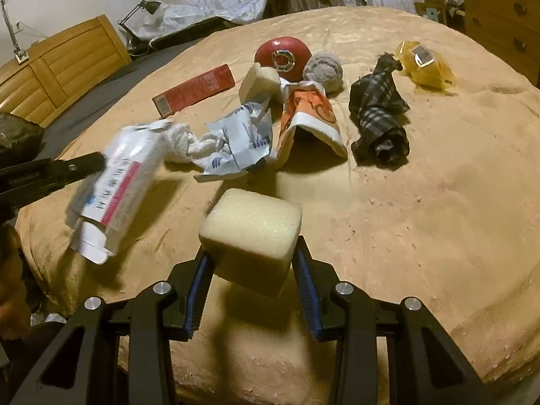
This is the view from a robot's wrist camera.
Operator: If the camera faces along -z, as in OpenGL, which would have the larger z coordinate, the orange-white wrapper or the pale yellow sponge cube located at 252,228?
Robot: the pale yellow sponge cube
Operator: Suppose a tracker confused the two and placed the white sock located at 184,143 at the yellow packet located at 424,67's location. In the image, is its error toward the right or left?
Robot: right
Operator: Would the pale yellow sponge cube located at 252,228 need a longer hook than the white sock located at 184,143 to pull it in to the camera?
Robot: no
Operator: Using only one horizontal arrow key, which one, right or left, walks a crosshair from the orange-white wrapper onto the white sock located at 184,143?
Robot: left
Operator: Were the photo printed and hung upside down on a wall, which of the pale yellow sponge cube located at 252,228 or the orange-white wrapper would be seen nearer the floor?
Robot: the orange-white wrapper
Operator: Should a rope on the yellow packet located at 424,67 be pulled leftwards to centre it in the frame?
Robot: yes
